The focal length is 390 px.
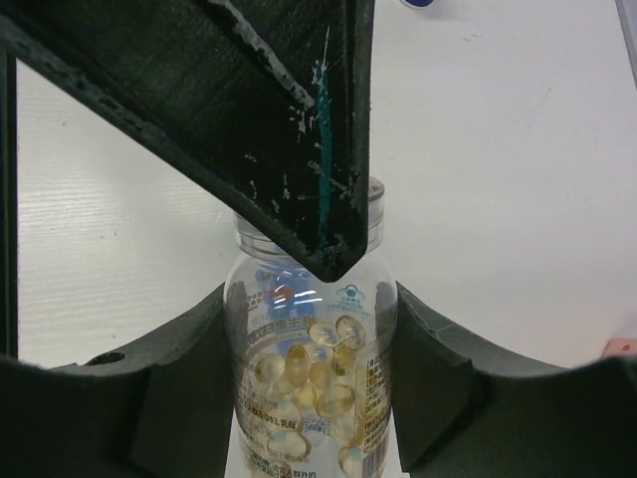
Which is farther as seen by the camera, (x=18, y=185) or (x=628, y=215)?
(x=628, y=215)

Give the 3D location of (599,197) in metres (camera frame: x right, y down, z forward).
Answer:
(0.333, -0.050, 0.456)

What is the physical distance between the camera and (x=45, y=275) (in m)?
0.293

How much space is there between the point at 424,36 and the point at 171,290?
0.372m

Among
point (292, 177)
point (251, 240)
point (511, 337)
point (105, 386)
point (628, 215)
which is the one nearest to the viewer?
point (105, 386)

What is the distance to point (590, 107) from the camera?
477 mm

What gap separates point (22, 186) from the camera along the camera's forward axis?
299 mm

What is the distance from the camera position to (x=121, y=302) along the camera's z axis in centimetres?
30.3

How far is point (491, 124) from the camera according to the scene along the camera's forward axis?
430 millimetres

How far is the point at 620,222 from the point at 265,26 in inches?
21.22

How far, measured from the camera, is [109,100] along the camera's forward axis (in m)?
0.060

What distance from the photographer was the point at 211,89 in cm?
6.8

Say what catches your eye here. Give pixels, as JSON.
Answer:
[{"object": "clear bottle", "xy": [299, 309]}]

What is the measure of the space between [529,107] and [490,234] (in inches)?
6.66

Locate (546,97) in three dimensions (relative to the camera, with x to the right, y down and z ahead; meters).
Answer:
(0.273, -0.171, 0.460)

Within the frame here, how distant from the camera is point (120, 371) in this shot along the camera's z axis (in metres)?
0.062

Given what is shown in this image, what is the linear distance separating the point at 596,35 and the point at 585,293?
0.340 metres

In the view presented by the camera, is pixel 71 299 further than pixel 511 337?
No
